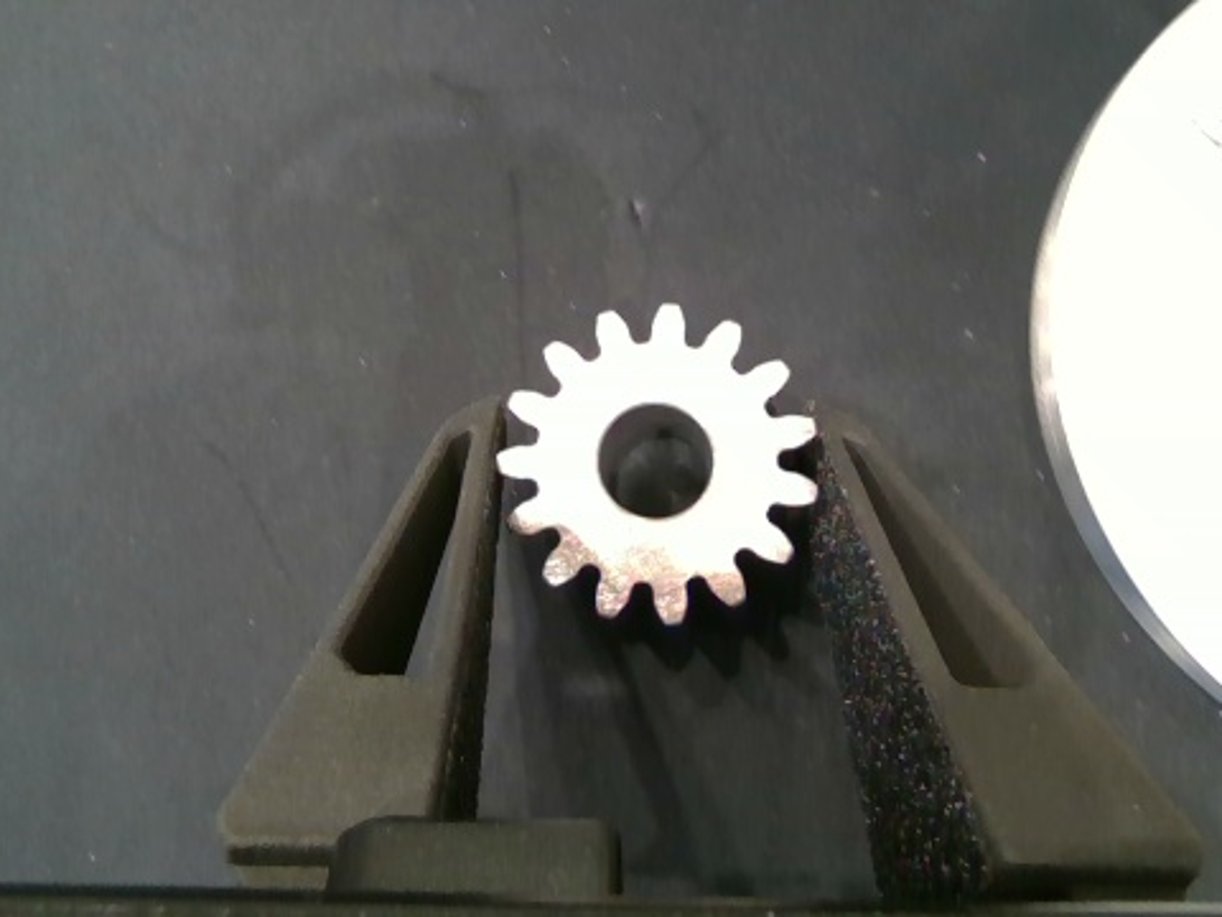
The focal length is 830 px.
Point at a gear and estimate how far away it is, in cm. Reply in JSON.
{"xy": [650, 459], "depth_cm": 12.9}
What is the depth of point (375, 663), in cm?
8.3
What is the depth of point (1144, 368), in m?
0.121
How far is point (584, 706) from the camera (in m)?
0.130
